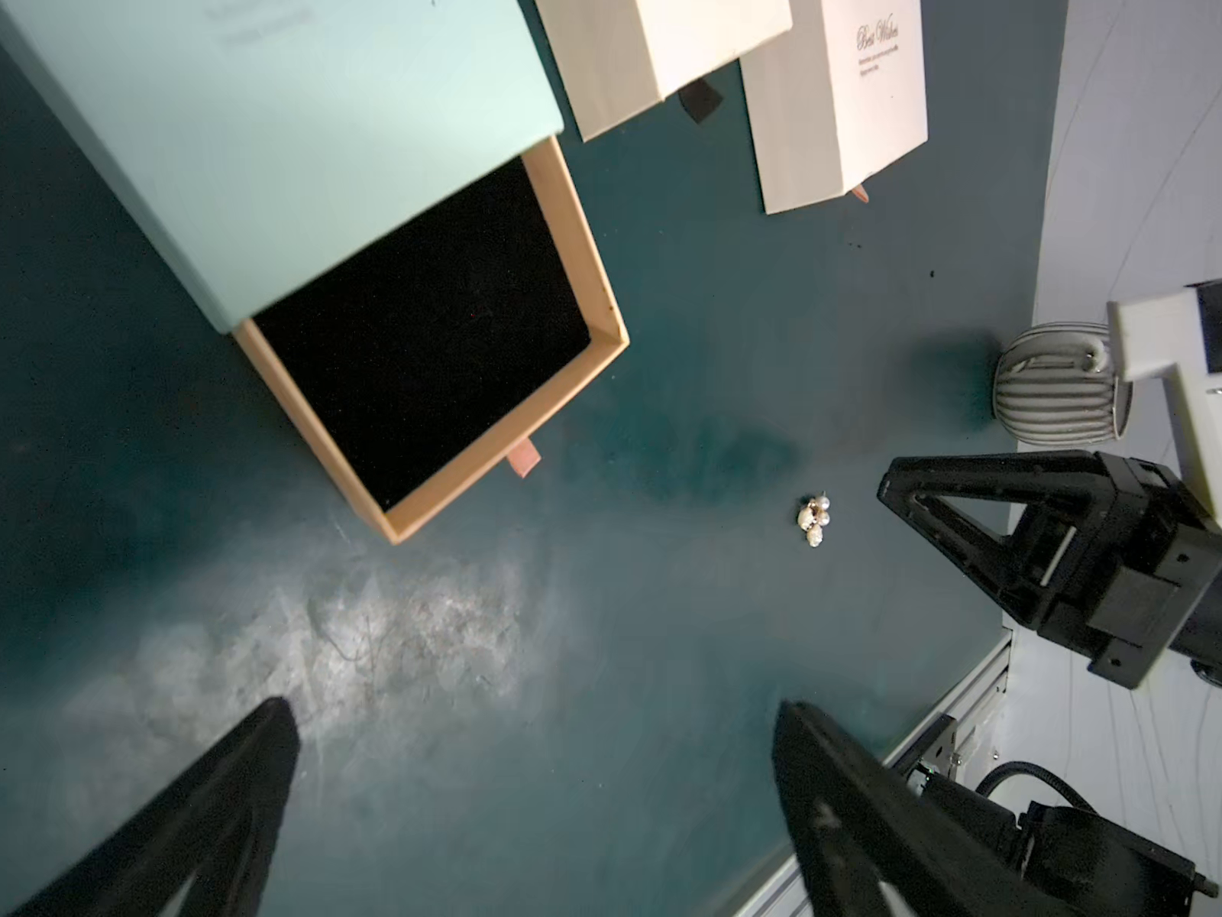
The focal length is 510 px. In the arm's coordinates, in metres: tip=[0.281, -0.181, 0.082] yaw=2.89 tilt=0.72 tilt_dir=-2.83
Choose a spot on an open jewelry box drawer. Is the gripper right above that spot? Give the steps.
Open jewelry box drawer: at (438, 349)
Where the gripper would land: (396, 605)
Error right in the picture ≈ 0.011 m
Error up in the picture ≈ 0.070 m
Picture right, in the arm's axes = (cos(yaw), sin(yaw)) = (cos(2.89), sin(2.89)) = (-0.969, 0.249)
Picture up, in the arm's axes = (-sin(yaw), cos(yaw)) = (-0.249, -0.969)
Move = error right * picture right + error up * picture up = 0.011 * (-0.969, 0.249) + 0.070 * (-0.249, -0.969) = (-0.028, -0.065) m
New position = tip + move = (0.281, -0.181) + (-0.028, -0.065) = (0.253, -0.246) m
Length of the move = sqrt((-0.028)^2 + (-0.065)^2) = 0.071 m
Lined up (within 0.02 m)? 0.071 >= 0.02, so no
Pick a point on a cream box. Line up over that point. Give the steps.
Cream box: at (842, 104)
Where the gripper would land: (396, 605)
Error right in the picture ≈ 0.169 m
Error up in the picture ≈ 0.162 m
Picture right, in the arm's axes = (cos(yaw), sin(yaw)) = (cos(2.89), sin(2.89)) = (-0.969, 0.249)
Picture up, in the arm's axes = (-sin(yaw), cos(yaw)) = (-0.249, -0.969)
Move = error right * picture right + error up * picture up = 0.169 * (-0.969, 0.249) + 0.162 * (-0.249, -0.969) = (-0.204, -0.115) m
New position = tip + move = (0.281, -0.181) + (-0.204, -0.115) = (0.077, -0.296) m
Length of the move = sqrt((-0.204)^2 + (-0.115)^2) = 0.234 m
Lined up to begin with (within 0.02 m)? 0.234 >= 0.02, so no
